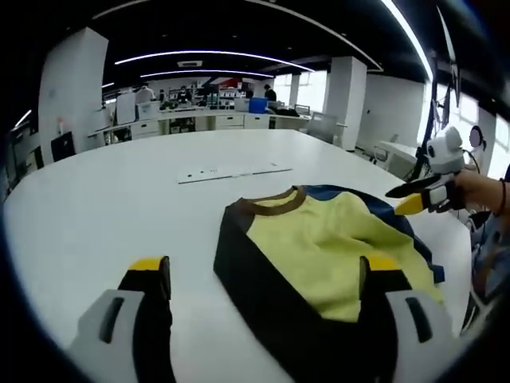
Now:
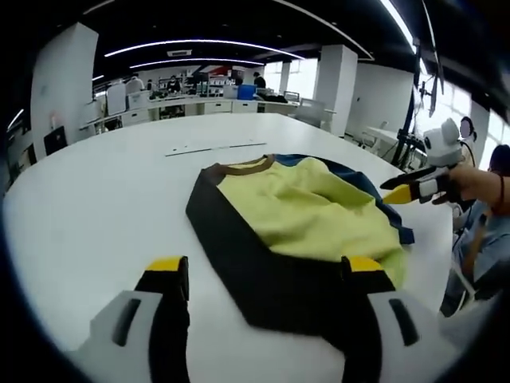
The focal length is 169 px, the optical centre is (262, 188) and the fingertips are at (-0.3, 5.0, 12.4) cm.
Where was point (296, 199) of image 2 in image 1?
[337, 247]
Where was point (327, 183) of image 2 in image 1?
[367, 225]
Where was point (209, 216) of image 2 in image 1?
[244, 275]
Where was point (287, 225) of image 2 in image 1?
[336, 287]
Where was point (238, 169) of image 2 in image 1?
[268, 207]
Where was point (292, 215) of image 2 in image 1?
[335, 270]
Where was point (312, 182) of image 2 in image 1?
[352, 224]
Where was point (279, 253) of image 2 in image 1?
[328, 318]
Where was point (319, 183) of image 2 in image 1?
[358, 226]
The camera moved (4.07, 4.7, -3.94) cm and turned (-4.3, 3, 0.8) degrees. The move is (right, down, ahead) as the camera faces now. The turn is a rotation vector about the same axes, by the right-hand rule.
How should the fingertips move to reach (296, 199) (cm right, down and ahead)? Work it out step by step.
In image 1: (337, 247)
Lens distortion: too large to triangulate
Estimated depth ≈ 25.3 cm
Right of the camera = (x - centre x) × depth / focal length = (296 - 262) × 25.3 / 169 = 5.1 cm
Down from the camera = (y - centre y) × depth / focal length = (199 - 188) × 25.3 / 169 = 1.6 cm
Offset = (right, down, depth) - fingertips = (5.1, 1.6, 25.3) - (-0.3, 5.0, 12.4) = (5.4, -3.4, 12.9) cm
Would the fingertips close on that exact spot? no
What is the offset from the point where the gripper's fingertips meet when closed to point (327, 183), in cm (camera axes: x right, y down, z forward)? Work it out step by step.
In image 1: (367, 225)
Lens distortion: too large to triangulate
Estimated depth ≈ 25.9 cm
Right of the camera ≈ 10.6 cm
Down from the camera ≈ -0.7 cm
Offset = (right, down, depth) - fingertips = (10.6, -0.7, 25.9) - (-0.3, 5.0, 12.4) = (10.9, -5.7, 13.5) cm
Would the fingertips close on that exact spot? no
